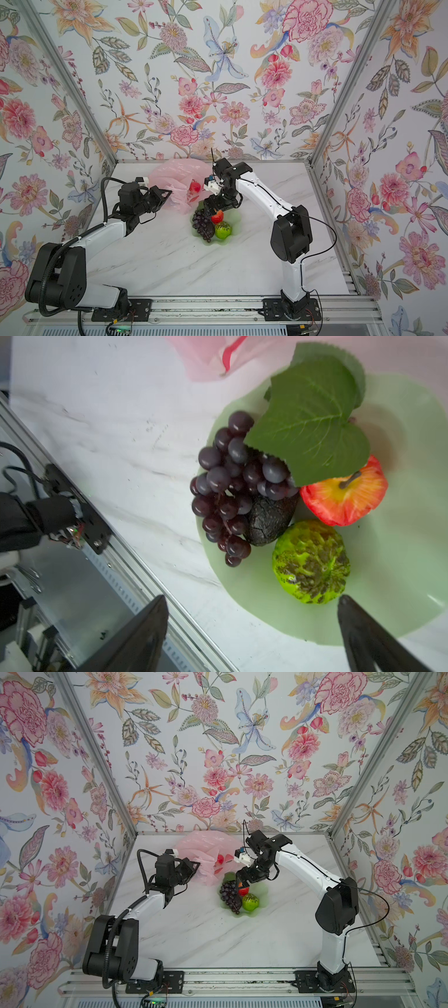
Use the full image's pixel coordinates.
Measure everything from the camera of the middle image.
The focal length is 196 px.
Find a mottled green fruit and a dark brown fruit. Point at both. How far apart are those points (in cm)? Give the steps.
Mottled green fruit: pixel (311, 562), depth ≈ 16.6 cm
Dark brown fruit: pixel (269, 519), depth ≈ 18.3 cm
Gap across the image ≈ 4.7 cm
Depth gap = 18.3 − 16.6 = 1.7 cm
Distance = √(gap across the image² + depth gap²) = √(4.7² + 1.7²) = 5.0 cm
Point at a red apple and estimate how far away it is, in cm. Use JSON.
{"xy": [345, 501], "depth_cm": 14.5}
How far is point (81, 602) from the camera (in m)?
0.489
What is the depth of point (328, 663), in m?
0.256
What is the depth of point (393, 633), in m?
0.153
